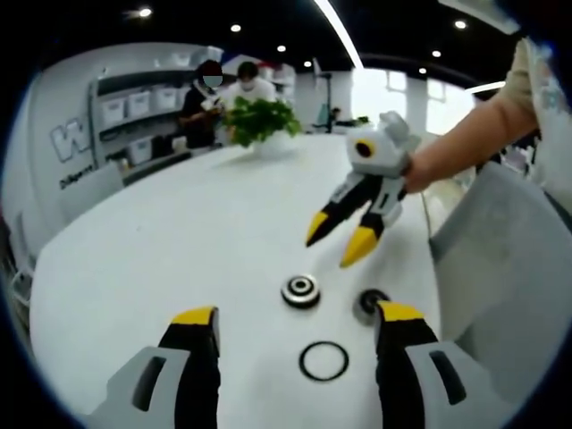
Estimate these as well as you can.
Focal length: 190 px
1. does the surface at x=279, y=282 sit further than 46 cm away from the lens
no
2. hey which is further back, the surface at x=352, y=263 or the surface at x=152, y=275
the surface at x=152, y=275
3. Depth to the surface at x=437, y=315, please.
around 16.2 cm
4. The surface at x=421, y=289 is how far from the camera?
around 20.1 cm
